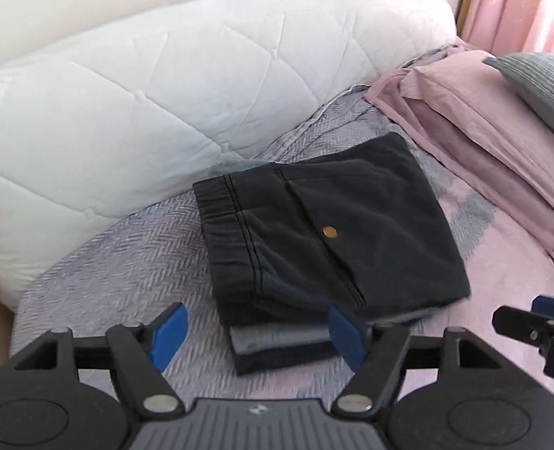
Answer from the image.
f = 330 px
the white quilted cushion located at (113,116) z-depth ... 35.8 centimeters
